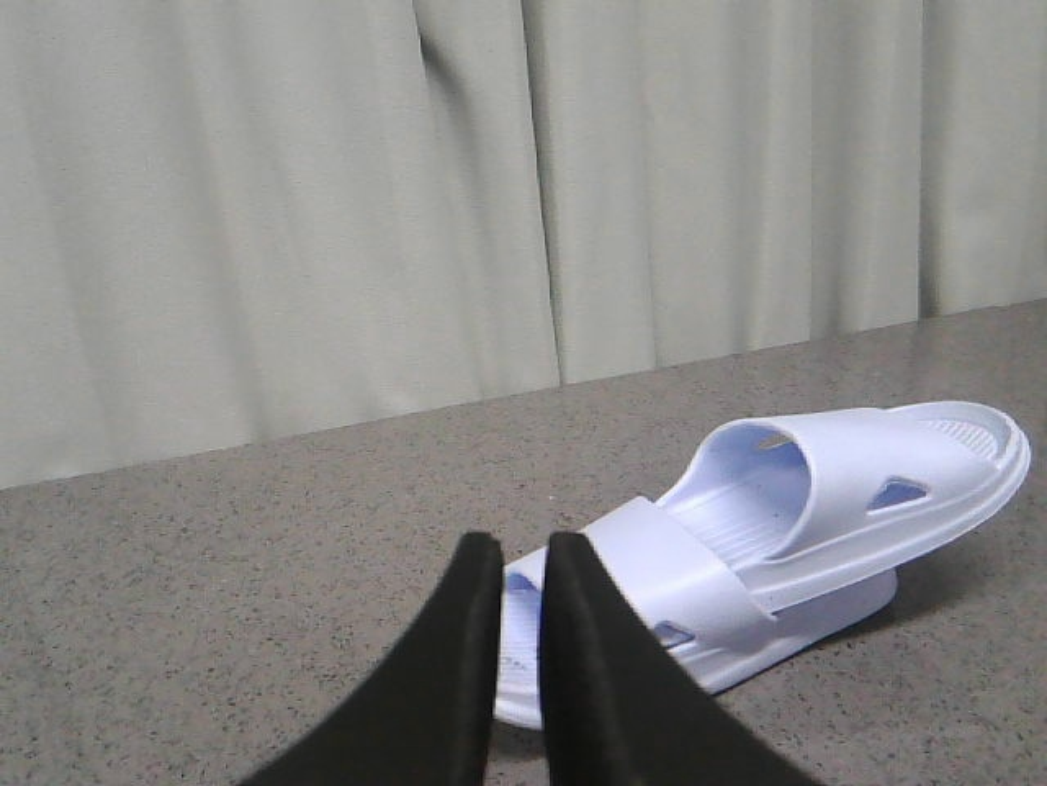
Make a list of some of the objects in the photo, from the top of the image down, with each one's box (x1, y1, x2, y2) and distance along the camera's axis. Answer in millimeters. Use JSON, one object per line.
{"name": "white curtain", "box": [0, 0, 1047, 486], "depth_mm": 574}
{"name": "white plastic slipper", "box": [496, 401, 1031, 729], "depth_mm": 371}

